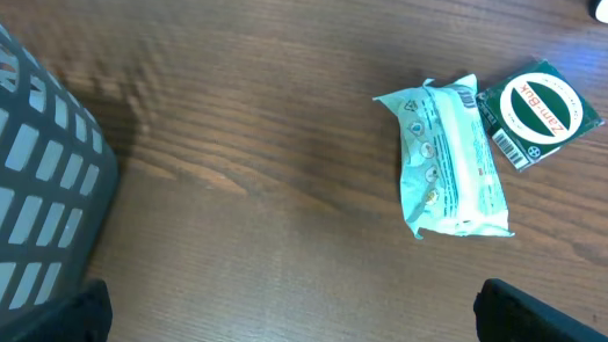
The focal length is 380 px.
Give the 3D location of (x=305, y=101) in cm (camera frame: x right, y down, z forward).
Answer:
(0.1, -5.9, 32.1)

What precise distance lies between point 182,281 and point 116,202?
3.44 inches

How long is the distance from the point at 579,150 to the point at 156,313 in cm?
34.7

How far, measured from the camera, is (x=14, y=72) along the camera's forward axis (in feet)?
0.576

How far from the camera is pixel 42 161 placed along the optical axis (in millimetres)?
201

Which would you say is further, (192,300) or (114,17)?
(114,17)

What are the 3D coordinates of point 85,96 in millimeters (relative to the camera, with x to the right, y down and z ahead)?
(-200, -68, 335)

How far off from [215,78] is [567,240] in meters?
0.306

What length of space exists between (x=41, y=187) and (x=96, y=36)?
21.0 cm

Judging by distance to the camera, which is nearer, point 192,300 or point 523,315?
point 523,315

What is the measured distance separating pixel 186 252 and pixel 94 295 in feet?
0.676

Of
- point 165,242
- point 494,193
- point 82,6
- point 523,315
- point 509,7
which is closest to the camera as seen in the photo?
point 523,315

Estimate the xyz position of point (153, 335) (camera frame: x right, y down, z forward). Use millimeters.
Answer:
(-111, 122, 273)

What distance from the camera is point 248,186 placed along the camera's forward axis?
30.2 centimetres

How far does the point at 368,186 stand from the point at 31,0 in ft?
1.264

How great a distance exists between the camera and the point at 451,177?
25.9cm

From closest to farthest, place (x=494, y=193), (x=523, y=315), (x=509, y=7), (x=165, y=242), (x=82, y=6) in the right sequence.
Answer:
1. (x=523, y=315)
2. (x=494, y=193)
3. (x=165, y=242)
4. (x=509, y=7)
5. (x=82, y=6)

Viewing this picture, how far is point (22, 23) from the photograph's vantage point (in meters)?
0.363

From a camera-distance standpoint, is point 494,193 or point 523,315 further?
point 494,193

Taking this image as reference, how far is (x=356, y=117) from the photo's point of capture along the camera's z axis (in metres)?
0.314

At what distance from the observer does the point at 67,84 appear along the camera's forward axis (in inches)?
13.38

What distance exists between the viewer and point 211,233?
0.293m

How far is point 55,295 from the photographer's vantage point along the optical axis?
24.8cm
